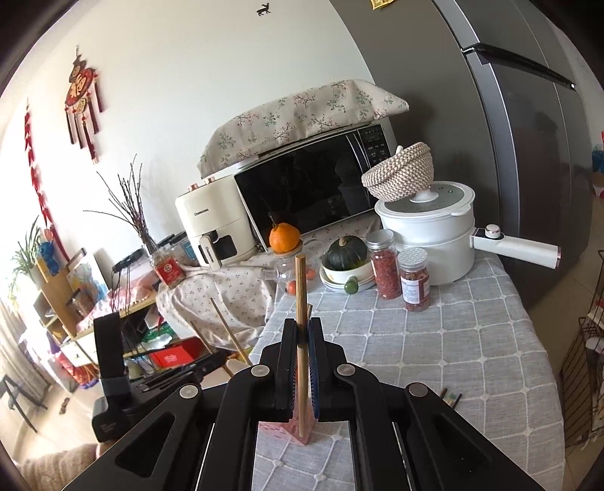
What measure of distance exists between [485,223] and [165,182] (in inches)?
46.96

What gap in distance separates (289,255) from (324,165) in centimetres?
26.3

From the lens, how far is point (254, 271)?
2.351 feet

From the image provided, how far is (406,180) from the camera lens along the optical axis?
395 millimetres

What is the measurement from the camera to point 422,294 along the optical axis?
1.304 feet

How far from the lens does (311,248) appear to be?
2.155 ft

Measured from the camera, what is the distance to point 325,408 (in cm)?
6.3

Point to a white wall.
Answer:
(188, 76)

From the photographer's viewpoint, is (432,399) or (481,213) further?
(481,213)

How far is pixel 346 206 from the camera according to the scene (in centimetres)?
65.7

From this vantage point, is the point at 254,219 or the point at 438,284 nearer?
the point at 438,284

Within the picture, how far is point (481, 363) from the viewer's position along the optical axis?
0.262 meters

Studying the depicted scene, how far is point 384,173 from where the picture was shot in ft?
1.346

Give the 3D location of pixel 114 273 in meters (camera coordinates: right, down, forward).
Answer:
(-0.970, 0.039, 0.905)

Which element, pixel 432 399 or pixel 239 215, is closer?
pixel 432 399

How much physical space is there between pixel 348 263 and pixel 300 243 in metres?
0.141

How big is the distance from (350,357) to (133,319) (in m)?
1.012

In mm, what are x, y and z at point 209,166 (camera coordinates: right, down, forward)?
(-236, -249, 513)
